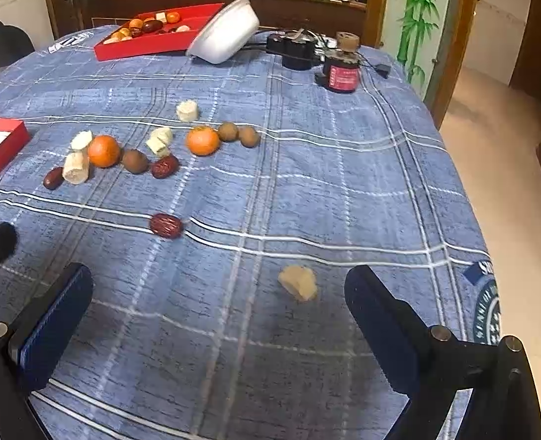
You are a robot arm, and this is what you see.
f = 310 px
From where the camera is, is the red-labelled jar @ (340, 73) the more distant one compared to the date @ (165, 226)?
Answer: yes
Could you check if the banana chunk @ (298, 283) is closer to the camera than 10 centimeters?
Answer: no
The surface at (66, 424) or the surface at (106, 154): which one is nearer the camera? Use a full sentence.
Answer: Of the surface at (66, 424) and the surface at (106, 154), the lower depth value goes to the surface at (66, 424).
